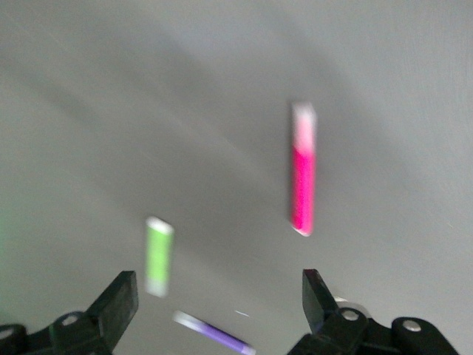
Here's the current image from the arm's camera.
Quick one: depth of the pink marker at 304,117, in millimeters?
Around 239 millimeters.
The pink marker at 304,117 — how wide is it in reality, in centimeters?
The pink marker at 304,117: about 2.0 centimeters.
